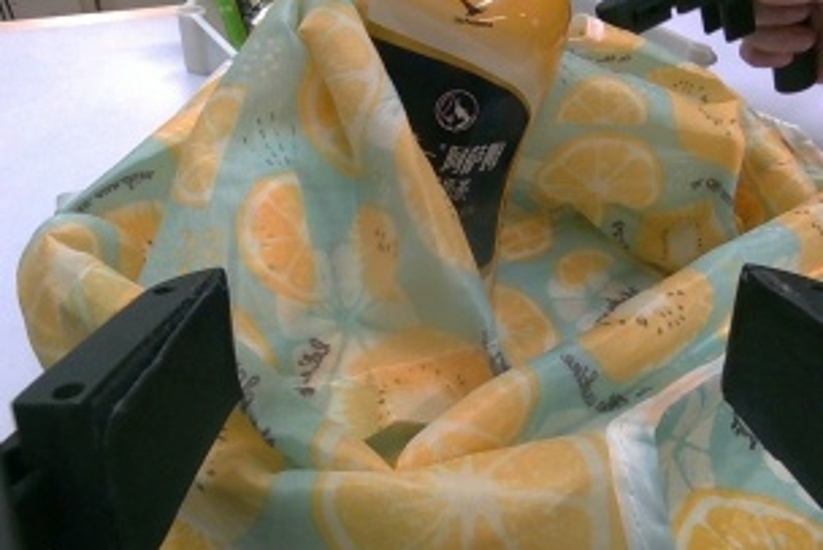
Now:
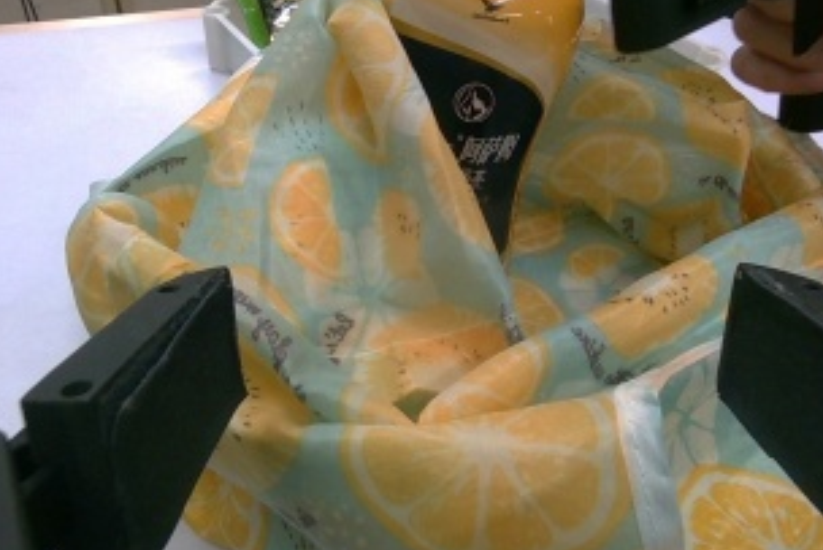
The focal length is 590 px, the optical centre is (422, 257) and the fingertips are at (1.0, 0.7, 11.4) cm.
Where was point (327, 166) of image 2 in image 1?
[299, 182]
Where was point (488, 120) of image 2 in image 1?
[472, 128]
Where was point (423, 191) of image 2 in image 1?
[400, 208]
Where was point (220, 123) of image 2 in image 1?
[187, 136]
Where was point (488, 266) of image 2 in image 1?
[469, 290]
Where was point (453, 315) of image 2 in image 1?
[434, 339]
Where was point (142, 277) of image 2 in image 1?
[95, 312]
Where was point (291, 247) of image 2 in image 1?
[261, 270]
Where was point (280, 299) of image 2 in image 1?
[249, 326]
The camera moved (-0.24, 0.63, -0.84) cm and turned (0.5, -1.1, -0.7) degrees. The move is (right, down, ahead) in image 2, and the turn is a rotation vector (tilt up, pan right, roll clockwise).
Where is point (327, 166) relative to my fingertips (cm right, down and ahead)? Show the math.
In image 1: (299, 182)
Lens distortion: small
With the camera's turn undone = (299, 182) rotated by (-0.5, 1.1, 0.7) degrees = (312, 186)
Disparity in y = 186 - 166 = 20 px
Pixels from centre = 186 - 257 = -71 px
Depth = (focal length * move down - pixels from centre * move ahead) / disparity = (590 * 0.63 - (-71) * (-0.84)) / 20 = (371.7 - 59.64) / 20 = 312.06 / 20 = 15.6 cm
Right of the camera = (x - centre x) * depth / focal length = (327 - 422) * 15.6 / 590 = -2.5 cm
Down from the camera = (y - centre y) * depth / focal length = (166 - 257) * 15.6 / 590 = -2.4 cm
From the fingertips = (right, down, depth) - fingertips = (-2.5, -2.4, 15.6) - (1.0, 0.7, 11.4) = (-3.5, -3.1, 4.2) cm
Is that point where the fingertips would close? no
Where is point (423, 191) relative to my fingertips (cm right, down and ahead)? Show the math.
In image 1: (400, 208)
Lens distortion: small
With the camera's turn undone = (400, 208) rotated by (-0.5, 1.1, 0.7) degrees = (412, 213)
Disparity in y = 213 - 191 = 22 px
Pixels from centre = 213 - 257 = -44 px
Depth = (focal length * move down - pixels from centre * move ahead) / disparity = (590 * 0.63 - (-44) * (-0.84)) / 22 = (371.7 - 36.96) / 22 = 334.74 / 22 = 15.2 cm
Right of the camera = (x - centre x) * depth / focal length = (423 - 422) * 15.2 / 590 = 0.0 cm
Down from the camera = (y - centre y) * depth / focal length = (191 - 257) * 15.2 / 590 = -1.7 cm
From the fingertips = (right, down, depth) - fingertips = (0.0, -1.7, 15.2) - (1.0, 0.7, 11.4) = (-1.0, -2.4, 3.8) cm
Is that point where the fingertips would close? no
